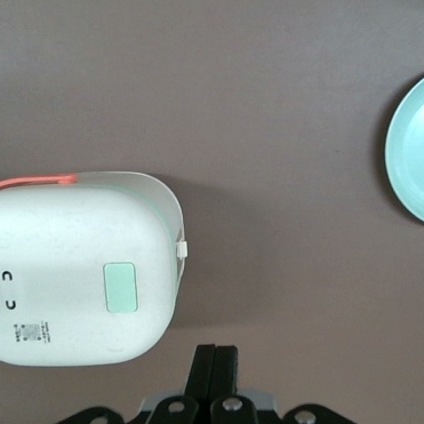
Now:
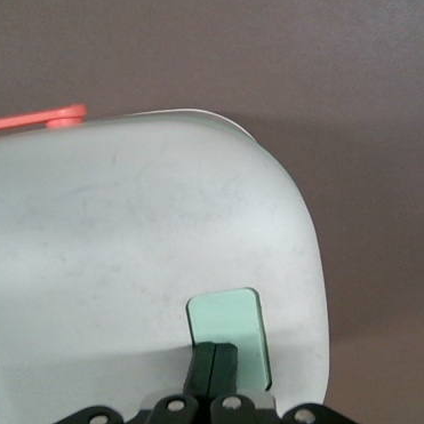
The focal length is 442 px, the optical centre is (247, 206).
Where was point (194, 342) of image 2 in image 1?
[105, 282]
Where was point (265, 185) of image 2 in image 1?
[142, 221]
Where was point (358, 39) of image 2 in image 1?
[244, 142]
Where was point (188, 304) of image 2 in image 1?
[104, 266]
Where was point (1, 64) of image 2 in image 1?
[37, 132]
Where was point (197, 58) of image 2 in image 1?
[149, 142]
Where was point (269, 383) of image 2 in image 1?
[136, 307]
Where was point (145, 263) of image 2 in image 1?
[88, 246]
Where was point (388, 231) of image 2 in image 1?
[256, 257]
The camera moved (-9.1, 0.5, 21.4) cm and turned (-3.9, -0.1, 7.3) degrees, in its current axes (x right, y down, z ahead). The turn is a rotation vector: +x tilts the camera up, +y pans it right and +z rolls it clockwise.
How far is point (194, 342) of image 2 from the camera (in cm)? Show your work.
In image 1: (105, 282)
Lens distortion: small
Corrected for the turn = (105, 282) rotated by (3.9, 0.1, -7.3) degrees = (116, 268)
Shift in x = 116 - 194 = -78 px
Pixels from centre = 116 - 247 = -131 px
Depth = (focal length * move right - pixels from centre * move ahead) / shift = (442 * (-9.1) - (-131) * 21.4) / (-78) = (-4022.2 - (-2803.4)) / (-78) = -1218.8 / (-78) = 15.6 cm
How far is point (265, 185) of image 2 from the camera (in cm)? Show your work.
In image 1: (142, 221)
Lens distortion: small
Corrected for the turn = (142, 221) rotated by (3.9, 0.1, -7.3) degrees = (144, 204)
Shift in x = 144 - 265 = -121 px
Pixels from centre = 144 - 247 = -103 px
Depth = (focal length * move right - pixels from centre * move ahead) / shift = (442 * (-9.1) - (-103) * 21.4) / (-121) = (-4022.2 - (-2204.2)) / (-121) = -1818 / (-121) = 15.0 cm
